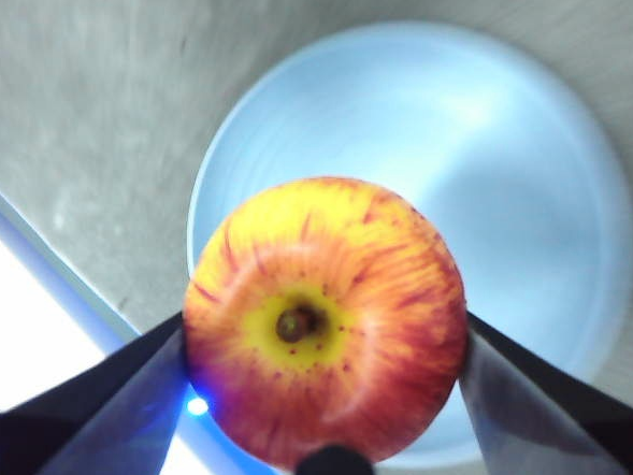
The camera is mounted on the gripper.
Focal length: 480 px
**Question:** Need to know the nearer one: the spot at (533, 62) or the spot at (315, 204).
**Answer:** the spot at (315, 204)

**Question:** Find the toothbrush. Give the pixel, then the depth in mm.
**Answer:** no toothbrush in view

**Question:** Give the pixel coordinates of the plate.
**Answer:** (513, 186)

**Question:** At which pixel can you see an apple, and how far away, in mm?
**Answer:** (326, 322), 113 millimetres

